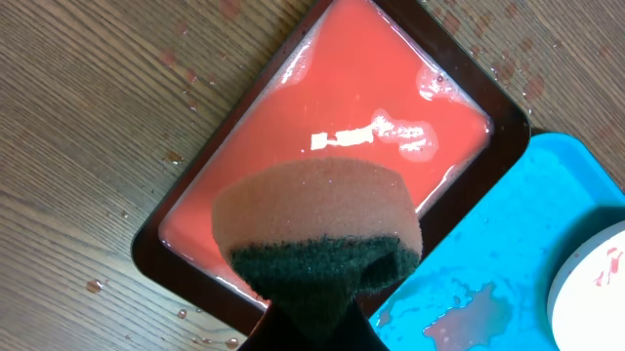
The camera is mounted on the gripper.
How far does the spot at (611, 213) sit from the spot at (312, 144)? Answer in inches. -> Approximately 11.8in
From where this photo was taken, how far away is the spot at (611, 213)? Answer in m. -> Approximately 0.303m
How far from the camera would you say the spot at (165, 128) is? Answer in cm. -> Approximately 24.9cm
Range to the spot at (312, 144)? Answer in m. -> Approximately 0.258m
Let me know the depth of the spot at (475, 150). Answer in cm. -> Approximately 27.2cm
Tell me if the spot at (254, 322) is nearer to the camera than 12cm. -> No
